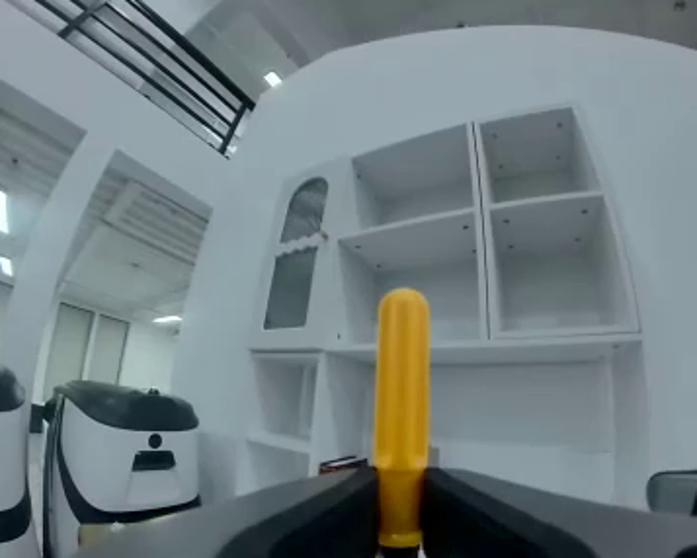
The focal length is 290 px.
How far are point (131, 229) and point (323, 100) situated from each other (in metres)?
2.361

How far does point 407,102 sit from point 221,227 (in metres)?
1.430

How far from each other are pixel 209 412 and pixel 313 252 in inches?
43.31

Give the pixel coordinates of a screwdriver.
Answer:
(401, 410)

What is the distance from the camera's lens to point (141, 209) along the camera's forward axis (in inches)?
100.09

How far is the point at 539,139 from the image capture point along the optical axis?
0.748m

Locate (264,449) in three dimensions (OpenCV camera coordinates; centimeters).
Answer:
(-28.3, 53.2, 84.1)

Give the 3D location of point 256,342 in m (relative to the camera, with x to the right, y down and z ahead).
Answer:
(-0.289, 0.192, 0.902)

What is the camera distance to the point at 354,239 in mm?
871

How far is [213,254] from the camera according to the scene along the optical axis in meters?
1.959

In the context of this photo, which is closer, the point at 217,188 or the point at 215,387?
the point at 215,387

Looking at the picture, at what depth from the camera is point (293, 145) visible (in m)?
1.886

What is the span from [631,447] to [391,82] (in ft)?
6.412

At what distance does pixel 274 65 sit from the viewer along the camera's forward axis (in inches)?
175.39

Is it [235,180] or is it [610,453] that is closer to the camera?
[610,453]

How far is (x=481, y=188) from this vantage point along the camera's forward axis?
682 mm

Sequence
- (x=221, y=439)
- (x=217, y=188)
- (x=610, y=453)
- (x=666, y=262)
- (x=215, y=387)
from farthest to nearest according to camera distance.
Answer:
(x=217, y=188)
(x=215, y=387)
(x=221, y=439)
(x=666, y=262)
(x=610, y=453)

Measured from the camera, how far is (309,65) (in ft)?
8.316
